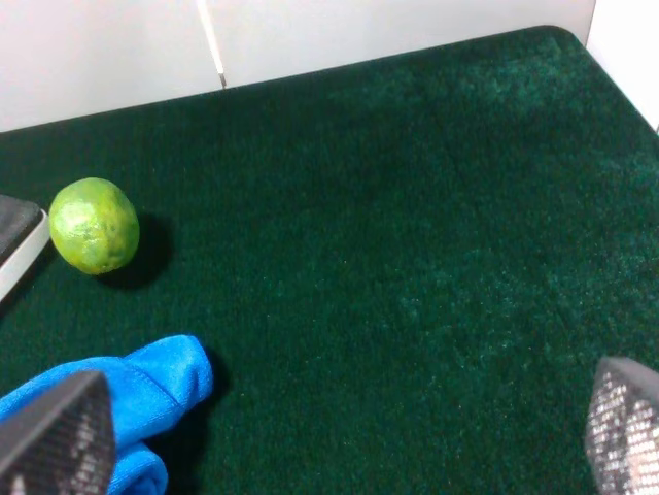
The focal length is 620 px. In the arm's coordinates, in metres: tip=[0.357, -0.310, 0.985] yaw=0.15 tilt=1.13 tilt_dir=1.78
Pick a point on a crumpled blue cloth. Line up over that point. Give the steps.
Crumpled blue cloth: at (135, 396)
Going straight down, the gripper lands: below the picture
Gap right in the picture ≈ -0.123 m
Gap up in the picture ≈ 0.099 m
Picture right, in the arm's axes = (cos(yaw), sin(yaw)) = (cos(0.15), sin(0.15)) = (0.989, 0.149)
Picture up, in the arm's axes = (-sin(yaw), cos(yaw)) = (-0.149, 0.989)
Move = gap right × picture right + gap up × picture up = -0.123 × (0.989, 0.149) + 0.099 × (-0.149, 0.989) = (-0.136, 0.080) m
Target = tip + move = (0.357, -0.310) + (-0.136, 0.080) = (0.221, -0.230) m
Distance to move = √((-0.136)² + 0.080²) = 0.158 m
Lined up before moving (within 0.02 m)? 0.158 ≥ 0.02, so no
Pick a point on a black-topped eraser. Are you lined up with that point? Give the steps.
Black-topped eraser: at (19, 232)
Going straight down, the gripper lands: below the picture
Gap right in the picture ≈ -0.242 m
Gap up in the picture ≈ 0.244 m
Picture right, in the arm's axes = (cos(yaw), sin(yaw)) = (cos(0.15), sin(0.15)) = (0.989, 0.149)
Picture up, in the arm's axes = (-sin(yaw), cos(yaw)) = (-0.149, 0.989)
Move = gap right × picture right + gap up × picture up = -0.242 × (0.989, 0.149) + 0.244 × (-0.149, 0.989) = (-0.276, 0.205) m
Target = tip + move = (0.357, -0.310) + (-0.276, 0.205) = (0.081, -0.105) m
Distance to move = √((-0.276)² + 0.205²) = 0.344 m
Lined up (within 0.02 m)? 0.344 ≥ 0.02, so no
